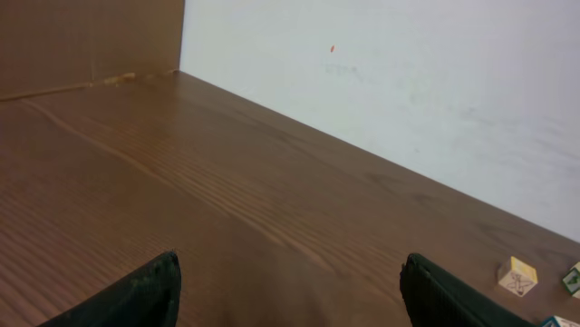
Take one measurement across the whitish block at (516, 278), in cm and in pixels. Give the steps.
Real size ~ 3.9 cm
Edge pixels: (510, 290), (525, 264)
Size in pixels = sqrt((525 - 510)**2 + (290 - 264)**2) = 30 px
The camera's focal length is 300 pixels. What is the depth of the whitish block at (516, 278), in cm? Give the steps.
Depth = focal length * real size / size in pixels = 300 * 3.9 / 30 = 39.0 cm
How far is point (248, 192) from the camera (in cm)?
40.2
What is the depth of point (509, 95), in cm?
49.4
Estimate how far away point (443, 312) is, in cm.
7.1
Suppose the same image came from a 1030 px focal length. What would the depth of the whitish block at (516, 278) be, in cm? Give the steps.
Depth = focal length * real size / size in pixels = 1030 * 3.9 / 30 = 133.9 cm
